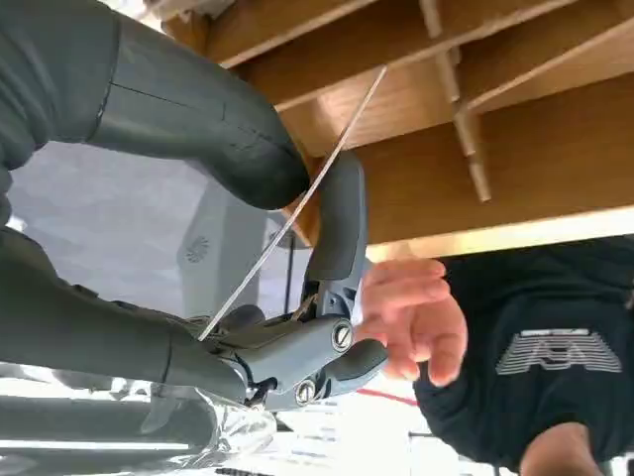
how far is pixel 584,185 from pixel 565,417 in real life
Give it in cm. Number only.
75.0
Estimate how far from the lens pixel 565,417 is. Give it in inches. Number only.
30.2
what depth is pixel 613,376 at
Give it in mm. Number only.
805
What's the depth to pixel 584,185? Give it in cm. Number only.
18.3
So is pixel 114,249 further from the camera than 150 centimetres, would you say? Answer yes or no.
Yes
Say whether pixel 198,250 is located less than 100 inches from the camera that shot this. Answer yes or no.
Yes
